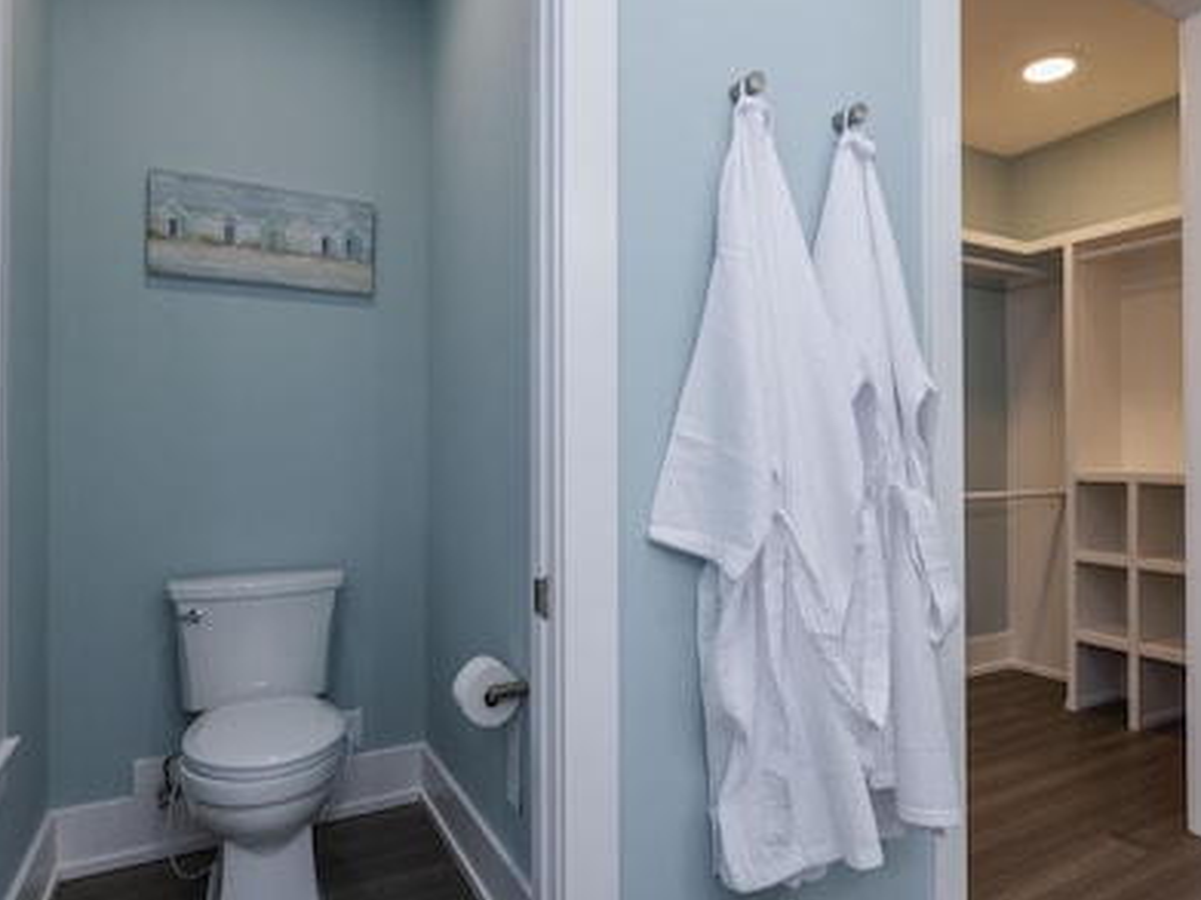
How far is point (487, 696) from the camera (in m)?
1.530
